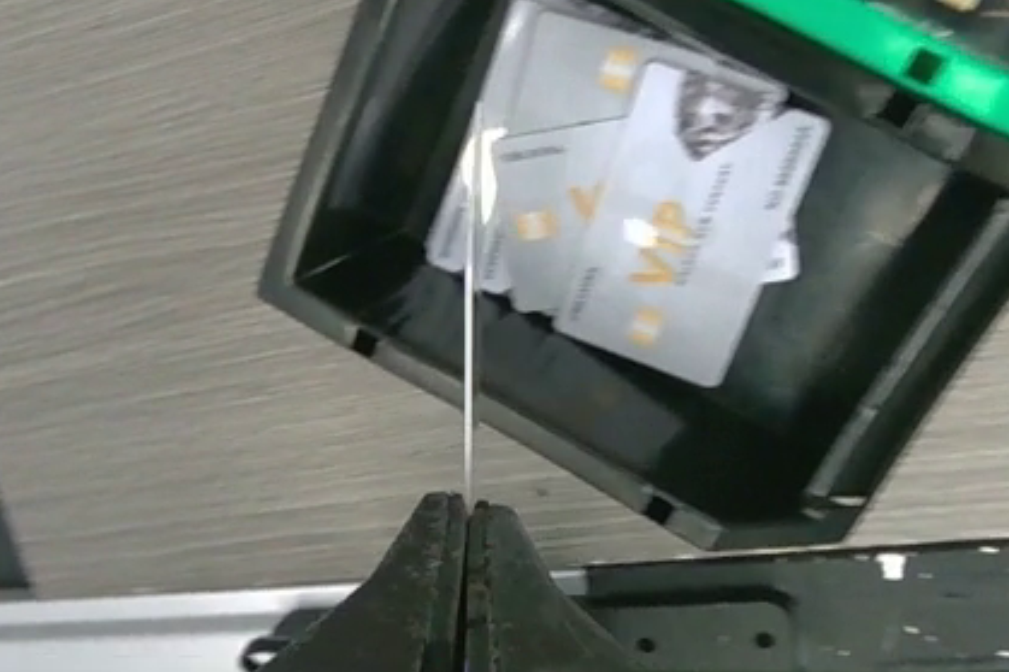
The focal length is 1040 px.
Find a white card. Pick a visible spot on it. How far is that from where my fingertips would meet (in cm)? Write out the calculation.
Where the fingertips would meet: pixel (462, 519), depth ≈ 14.9 cm
White card: pixel (709, 172), depth ≈ 29.9 cm
Ahead = object depth - fingertip depth = 29.9 - 14.9 = 15.0 cm
Right of the fingertips ≈ 6.9 cm
Down from the fingertips ≈ -8.2 cm
Distance = √(ahead² + right² + down²) = √(15.0² + 6.9² + (-8.2)²) = 18.4 cm
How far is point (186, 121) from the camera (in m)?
0.363
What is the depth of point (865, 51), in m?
0.222
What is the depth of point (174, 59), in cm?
35.6
